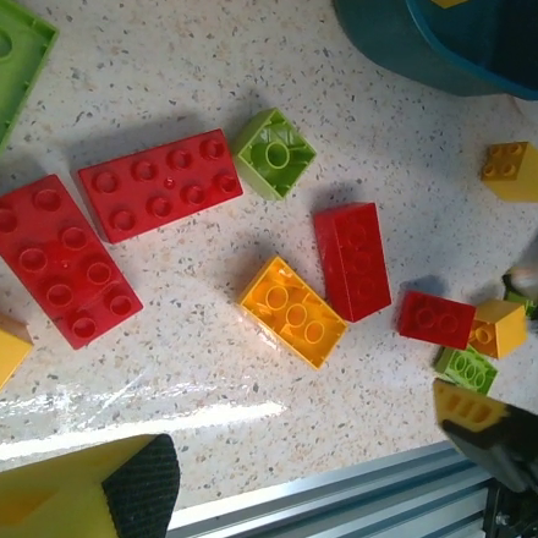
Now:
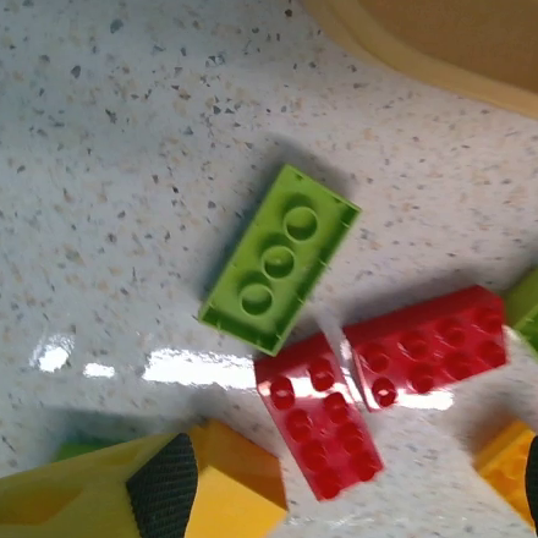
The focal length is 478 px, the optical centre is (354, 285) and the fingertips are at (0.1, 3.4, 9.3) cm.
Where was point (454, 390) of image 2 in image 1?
[206, 240]
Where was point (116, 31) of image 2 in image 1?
out of view
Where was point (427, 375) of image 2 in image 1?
[164, 199]
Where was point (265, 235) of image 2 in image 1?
out of view
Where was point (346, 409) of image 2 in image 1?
[83, 237]
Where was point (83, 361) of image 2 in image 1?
out of view
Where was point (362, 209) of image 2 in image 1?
[59, 34]
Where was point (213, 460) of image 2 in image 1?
out of view
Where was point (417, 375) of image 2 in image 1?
[153, 199]
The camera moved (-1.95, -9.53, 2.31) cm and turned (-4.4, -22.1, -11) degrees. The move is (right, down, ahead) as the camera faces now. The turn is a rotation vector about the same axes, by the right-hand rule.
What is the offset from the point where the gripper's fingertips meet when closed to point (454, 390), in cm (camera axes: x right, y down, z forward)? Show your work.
In image 1: (206, 240)
Lens distortion: small
With the camera's turn undone = (206, 240) rotated by (4.4, 22.1, 11) degrees = (408, 196)
Shift in y = 196 − 390 = -194 px
Pixels from centre = 196 − 285 = -89 px
Depth = (focal length × move down − pixels from centre × move ahead) / shift = (478 × (-9.53) − (-89) × 2.31) / (-194) = (-4555.34 − (-205.59)) / (-194) = -4349.75 / (-194) = 22.4 cm
Right of the camera = (x − centre x) × depth / focal length = (454 − 354) × 22.4 / 478 = 4.7 cm
Down from the camera = (y − centre y) × depth / focal length = (390 − 285) × 22.4 / 478 = 4.9 cm
Offset = (right, down, depth) − fingertips = (4.7, 4.9, 22.4) − (0.1, 3.4, 9.3) = (4.6, 1.5, 13.1) cm
If I closed now, would that point be between the fingertips? no
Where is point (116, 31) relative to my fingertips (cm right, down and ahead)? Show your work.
In image 1: out of view, so can't triangulate
Depth by eye ≈ 14.6 cm
Right of the camera ≈ -7.4 cm
Down from the camera ≈ -7.9 cm
Offset = (right, down, depth) − fingertips = (-7.4, -7.9, 14.6) − (0.1, 3.4, 9.3) = (-7.5, -11.3, 5.3) cm
If I closed now, would that point be between the fingertips? no
